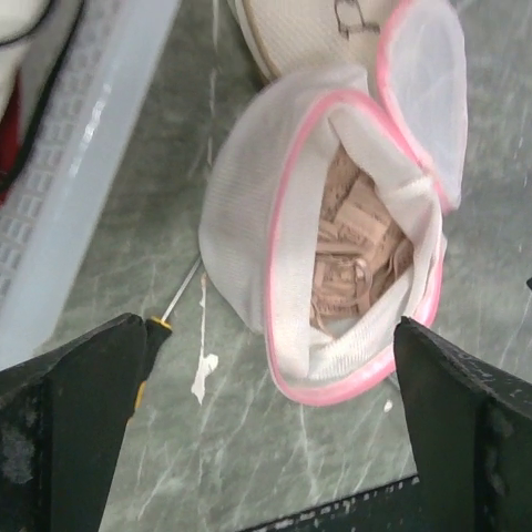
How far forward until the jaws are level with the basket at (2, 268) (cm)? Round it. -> ~3 cm
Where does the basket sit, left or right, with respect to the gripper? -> Left
